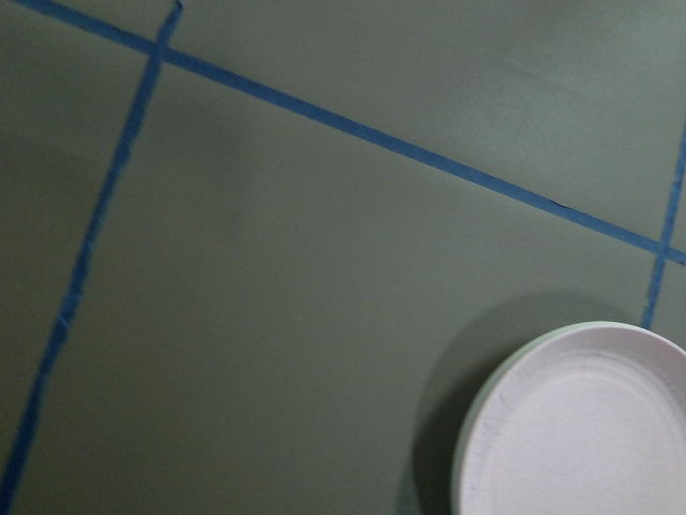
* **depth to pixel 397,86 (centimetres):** 35.7
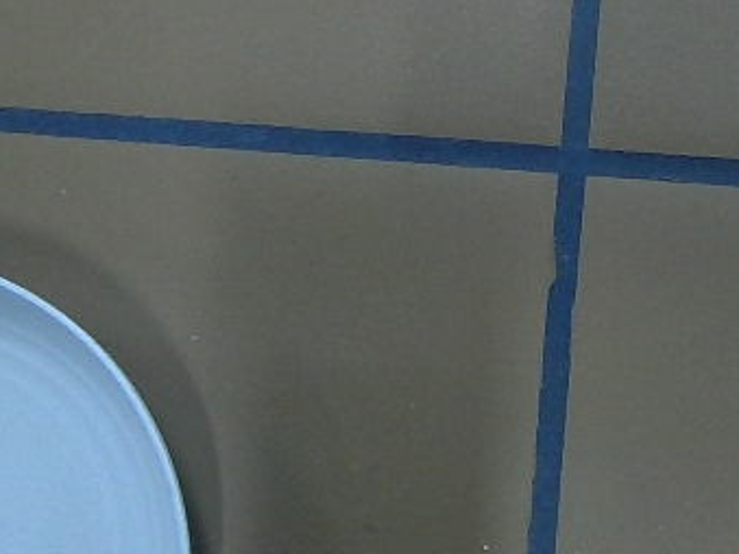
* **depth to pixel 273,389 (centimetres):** 39.1
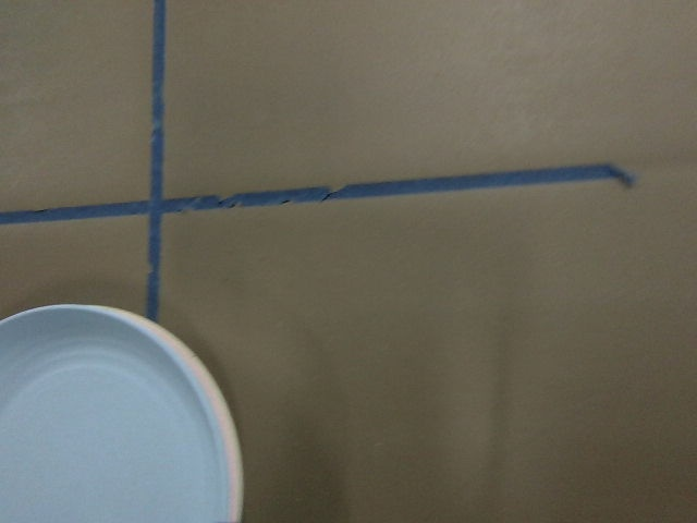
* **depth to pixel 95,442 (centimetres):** 33.5
